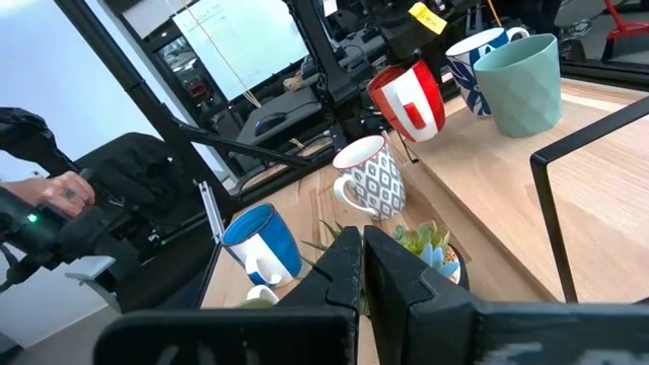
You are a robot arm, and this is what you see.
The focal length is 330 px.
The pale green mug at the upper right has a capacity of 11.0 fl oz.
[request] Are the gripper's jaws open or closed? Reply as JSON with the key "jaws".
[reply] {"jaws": "closed"}
[request] Give the depth of the spot at 371,299 relative to the camera.
[reply] About 8.9 cm
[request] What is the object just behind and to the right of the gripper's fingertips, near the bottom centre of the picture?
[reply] A potted succulent plant
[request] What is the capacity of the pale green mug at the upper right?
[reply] The pale green mug has a capacity of 11.0 fl oz.
[request] what is distance of the spot at 236,258 to the camera
[reply] About 44.2 cm
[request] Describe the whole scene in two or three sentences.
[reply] A black gripper reaches over light wooden surfaces holding several colourful mugs and a small potted succulent. The view is tilted, with black metal framing around the wood. In the background there is a whiteboard, office equipment and, on the left, a person's hand holding a black device.
[request] What is the distance between the camera and the teal mug near 519,83?
[reply] About 36.7 cm
